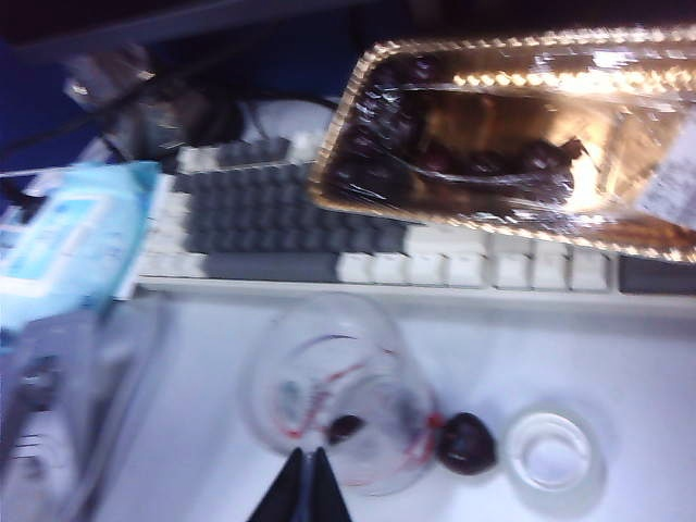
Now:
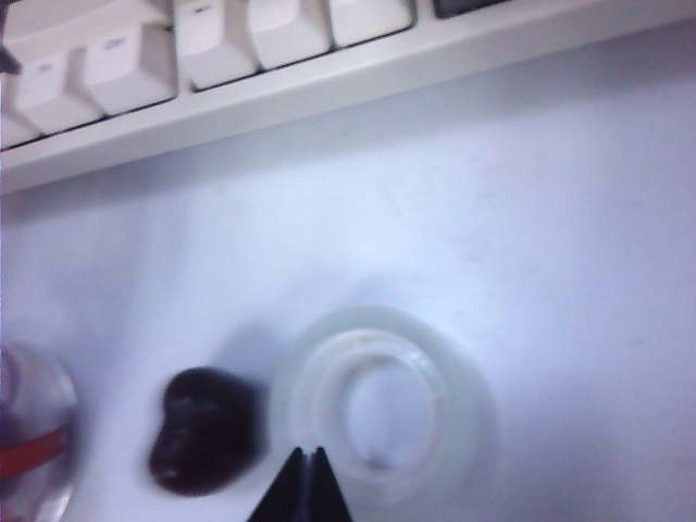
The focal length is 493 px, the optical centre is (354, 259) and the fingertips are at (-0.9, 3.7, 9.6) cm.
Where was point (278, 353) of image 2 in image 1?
[503, 416]
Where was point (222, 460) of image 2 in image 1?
[482, 459]
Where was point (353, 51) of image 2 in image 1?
[579, 294]
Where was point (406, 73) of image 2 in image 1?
[601, 310]
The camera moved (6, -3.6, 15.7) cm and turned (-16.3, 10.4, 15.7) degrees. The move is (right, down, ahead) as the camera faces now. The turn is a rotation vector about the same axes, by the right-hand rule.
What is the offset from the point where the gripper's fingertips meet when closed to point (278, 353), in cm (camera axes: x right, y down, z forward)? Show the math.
Match in image 1: (503, 416)
Lens distortion: small
With the camera's turn undone = (503, 416) rotated by (16.3, -10.4, -15.7) degrees = (422, 238)
Disparity in x = 422 - 278 = 144 px
Pixels from centre = 422 - 354 = 68 px
Depth = (focal length * move right - pixels from centre * move ahead) / disparity = (493 * 6 - 68 * 15.7) / 144 = (2958 - 1067.6) / 144 = 1890.4 / 144 = 13.1 cm
Right of the camera = (x - centre x) * depth / focal length = (278 - 354) * 13.1 / 493 = -2.0 cm
Down from the camera = (y - centre y) * depth / focal length = (353 - 259) * 13.1 / 493 = 2.5 cm
Offset = (right, down, depth) - fingertips = (-2.0, 2.5, 13.1) - (-0.9, 3.7, 9.6) = (-1.1, -1.2, 3.5) cm
Between the fingers? no
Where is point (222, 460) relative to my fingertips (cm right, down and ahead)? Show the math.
Match in image 1: (482, 459)
Lens distortion: small
With the camera's turn undone = (482, 459) rotated by (16.3, -10.4, -15.7) degrees = (412, 280)
Disparity in x = 412 - 222 = 190 px
Pixels from centre = 412 - 354 = 58 px
Depth = (focal length * move right - pixels from centre * move ahead) / disparity = (493 * 6 - 58 * 15.7) / 190 = (2958 - 910.6) / 190 = 2047.4 / 190 = 10.8 cm
Right of the camera = (x - centre x) * depth / focal length = (222 - 354) * 10.8 / 493 = -2.9 cm
Down from the camera = (y - centre y) * depth / focal length = (460 - 259) * 10.8 / 493 = 4.4 cm
Offset = (right, down, depth) - fingertips = (-2.9, 4.4, 10.8) - (-0.9, 3.7, 9.6) = (-2.0, 0.7, 1.2) cm
Between the fingers? maybe
